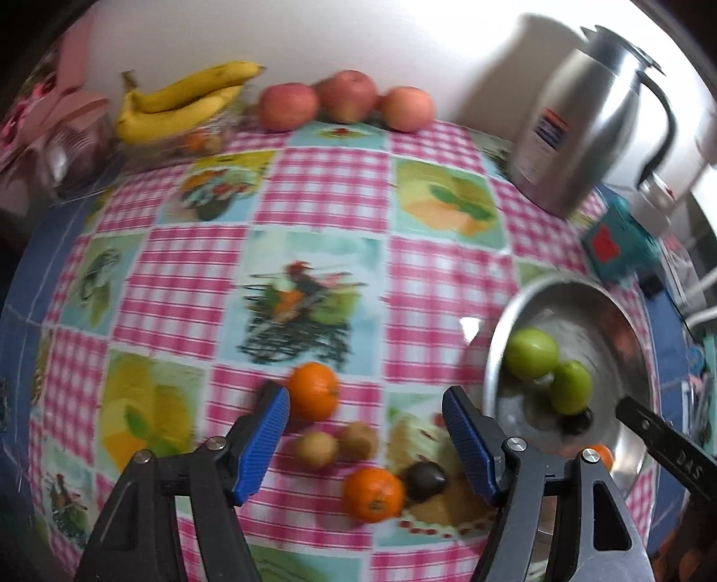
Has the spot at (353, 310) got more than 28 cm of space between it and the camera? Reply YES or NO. NO
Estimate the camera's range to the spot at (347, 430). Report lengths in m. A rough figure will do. 0.16 m
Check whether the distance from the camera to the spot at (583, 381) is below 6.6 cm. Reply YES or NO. NO
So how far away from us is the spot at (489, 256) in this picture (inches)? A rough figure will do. 9 in
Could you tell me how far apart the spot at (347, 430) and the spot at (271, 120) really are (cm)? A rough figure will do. 34 cm
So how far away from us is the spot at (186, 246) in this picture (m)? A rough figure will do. 0.21 m
